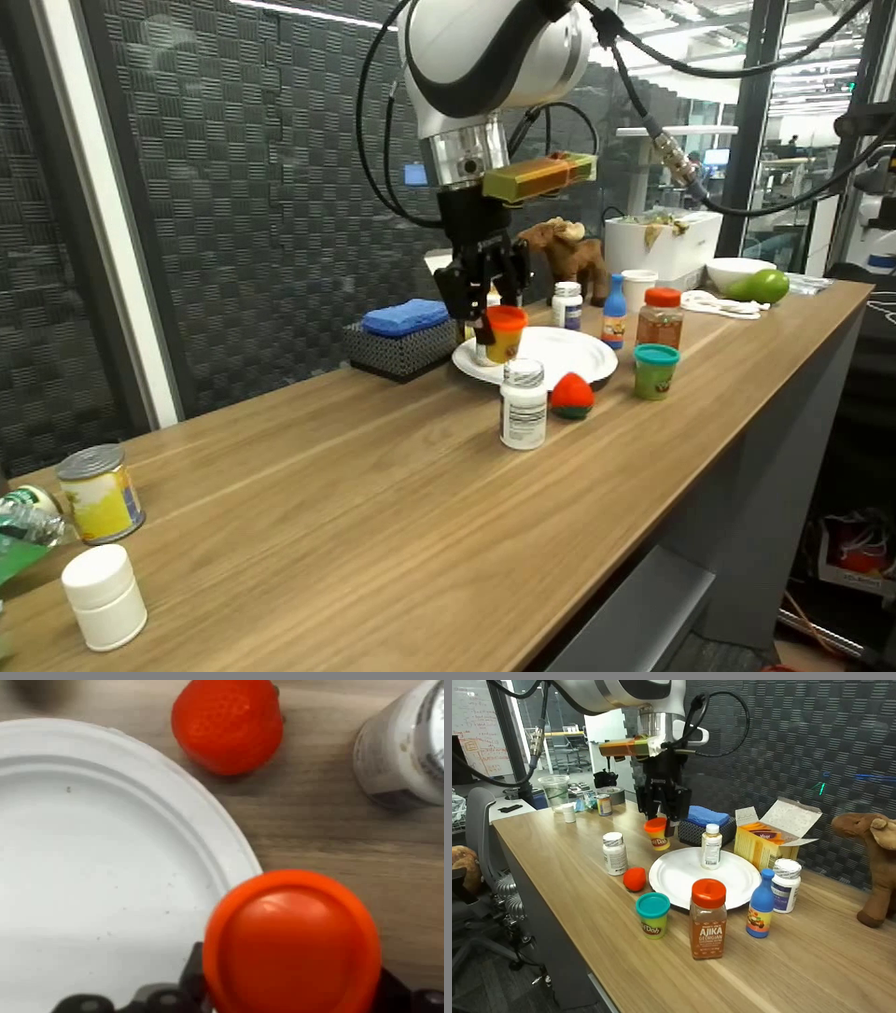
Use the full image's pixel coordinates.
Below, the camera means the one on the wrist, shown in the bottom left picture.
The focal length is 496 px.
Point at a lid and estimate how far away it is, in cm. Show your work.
Location: (291, 961)
Edge pixels: (202, 963), (381, 963)
Apparent size = 381 - 202 = 179 px
Actual size ≈ 5.3 cm
Depth = focal length × actual size / apparent size = 496 × 5.3 / 179 = 14.7 cm
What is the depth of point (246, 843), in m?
0.22
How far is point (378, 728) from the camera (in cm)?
18.9
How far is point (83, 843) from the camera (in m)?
0.24
